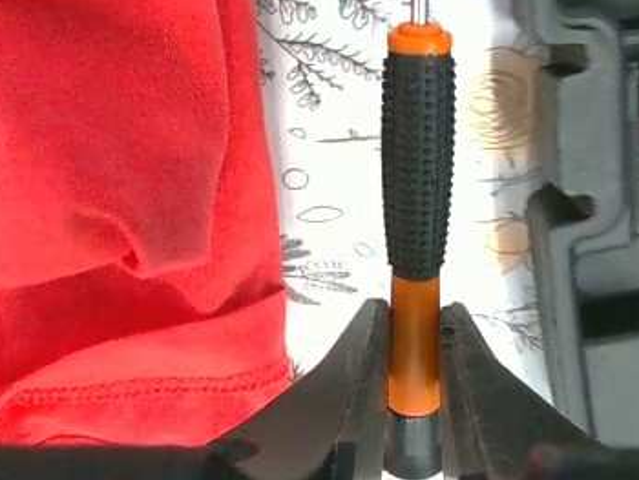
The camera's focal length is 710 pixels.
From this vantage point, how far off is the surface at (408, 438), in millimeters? 138
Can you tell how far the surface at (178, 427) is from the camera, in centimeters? 18.7
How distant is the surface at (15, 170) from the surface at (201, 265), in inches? 1.9
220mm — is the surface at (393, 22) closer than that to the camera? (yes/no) yes
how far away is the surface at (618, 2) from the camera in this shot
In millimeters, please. 152
